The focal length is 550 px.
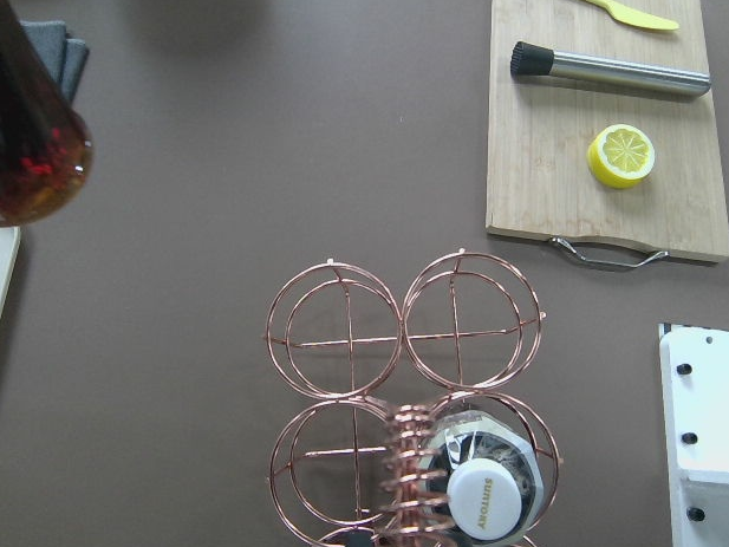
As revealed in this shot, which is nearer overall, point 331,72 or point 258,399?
point 258,399

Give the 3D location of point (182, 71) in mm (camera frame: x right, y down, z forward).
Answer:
(-180, -200, 545)

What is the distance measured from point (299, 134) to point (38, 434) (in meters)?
0.343

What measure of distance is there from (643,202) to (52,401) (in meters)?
0.560

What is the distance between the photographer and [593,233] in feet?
1.709

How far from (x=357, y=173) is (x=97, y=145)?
243 millimetres

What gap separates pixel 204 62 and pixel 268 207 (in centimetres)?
17.0

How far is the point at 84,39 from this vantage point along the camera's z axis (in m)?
0.545

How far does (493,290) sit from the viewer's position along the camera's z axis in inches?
19.98

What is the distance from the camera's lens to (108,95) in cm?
52.9

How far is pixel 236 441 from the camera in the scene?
0.448 metres

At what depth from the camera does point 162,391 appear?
0.454 meters

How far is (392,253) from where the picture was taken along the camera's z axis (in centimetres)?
50.9

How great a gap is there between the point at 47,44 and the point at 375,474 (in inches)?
19.70

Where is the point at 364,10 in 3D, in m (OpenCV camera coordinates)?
(0.000, -0.282, 0.588)

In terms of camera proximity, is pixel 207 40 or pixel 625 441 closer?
pixel 625 441

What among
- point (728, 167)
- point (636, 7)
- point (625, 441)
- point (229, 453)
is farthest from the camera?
point (636, 7)

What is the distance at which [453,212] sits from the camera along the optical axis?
527 millimetres

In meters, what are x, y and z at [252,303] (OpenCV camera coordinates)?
(-0.098, 0.026, 0.483)

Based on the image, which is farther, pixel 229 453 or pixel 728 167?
pixel 728 167

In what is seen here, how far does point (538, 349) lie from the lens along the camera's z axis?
49.4 centimetres

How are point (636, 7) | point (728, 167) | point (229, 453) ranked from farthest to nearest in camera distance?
point (636, 7)
point (728, 167)
point (229, 453)

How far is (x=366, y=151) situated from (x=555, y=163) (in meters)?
0.187
